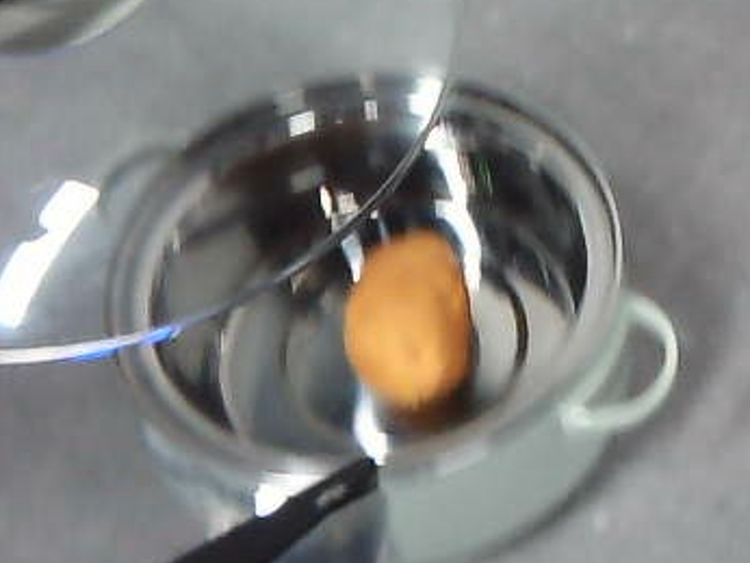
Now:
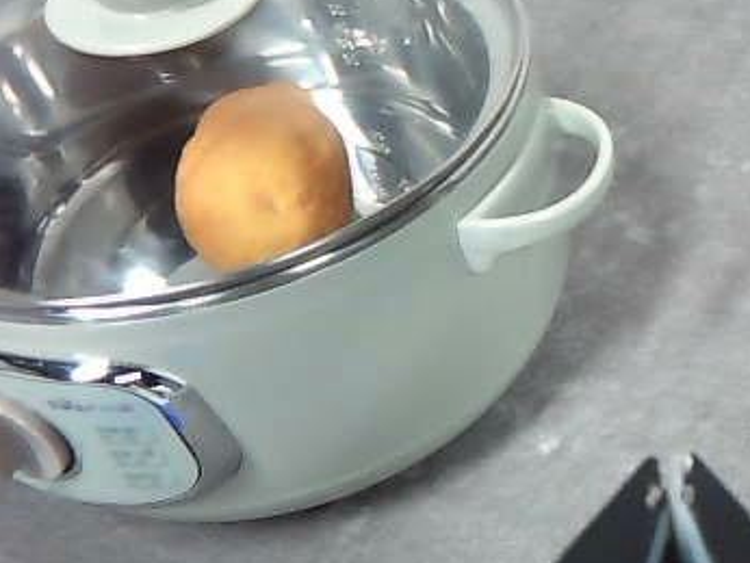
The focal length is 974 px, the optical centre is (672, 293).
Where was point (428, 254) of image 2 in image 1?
[540, 435]
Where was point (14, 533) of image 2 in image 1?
hidden
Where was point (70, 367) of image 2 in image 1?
hidden
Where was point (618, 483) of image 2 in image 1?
[651, 559]
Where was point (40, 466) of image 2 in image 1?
hidden
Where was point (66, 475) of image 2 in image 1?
hidden
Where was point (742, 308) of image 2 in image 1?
out of view
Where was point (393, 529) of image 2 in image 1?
out of view
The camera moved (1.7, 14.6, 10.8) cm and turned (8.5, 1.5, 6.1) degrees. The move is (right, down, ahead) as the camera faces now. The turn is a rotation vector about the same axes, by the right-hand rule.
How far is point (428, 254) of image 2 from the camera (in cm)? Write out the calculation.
In image 1: (540, 435)
Lens distortion: small
With the camera's turn undone = (540, 435) rotated by (-8.5, -1.5, -6.1) degrees = (533, 603)
Parallax in y = 603 - 254 = 349 px
Pixels from centre = 603 - 293 = 310 px
Depth = (focal length * move down - pixels from centre * move ahead) / parallax = (974 * 14.6 - 310 * 10.8) / 349 = (14220.4 - 3348) / 349 = 10872.4 / 349 = 31.2 cm
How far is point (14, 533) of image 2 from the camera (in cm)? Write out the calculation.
In image 1: hidden, so can't triangulate
Depth ≈ 38.0 cm
